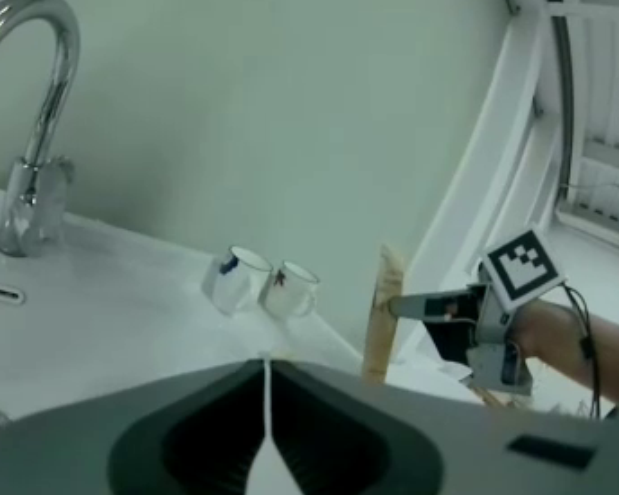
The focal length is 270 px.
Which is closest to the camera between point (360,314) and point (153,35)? point (153,35)
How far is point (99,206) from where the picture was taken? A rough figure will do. 40 centimeters
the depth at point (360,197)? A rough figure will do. 84 centimeters
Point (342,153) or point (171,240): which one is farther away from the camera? point (342,153)
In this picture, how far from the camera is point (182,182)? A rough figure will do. 49 centimeters
